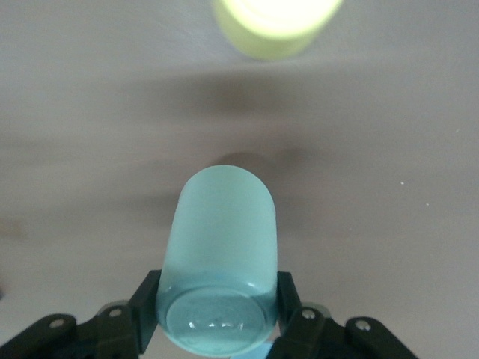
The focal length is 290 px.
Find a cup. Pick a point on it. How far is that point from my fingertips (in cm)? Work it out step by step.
Where the fingertips would meet: at (222, 286), depth ≈ 16.4 cm
Cup: at (217, 310), depth ≈ 12.5 cm
Forward = object depth − fingertip depth = 12.5 − 16.4 = -3.9 cm
Right of the fingertips ≈ 0.0 cm
Down from the fingertips ≈ -0.3 cm
Straight-line distance = √(forward² + right² + down²) = √((-3.9)² + 0.0² + (-0.3)²) = 3.9 cm
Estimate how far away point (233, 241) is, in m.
0.14
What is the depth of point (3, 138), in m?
0.23
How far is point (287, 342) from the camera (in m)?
0.09
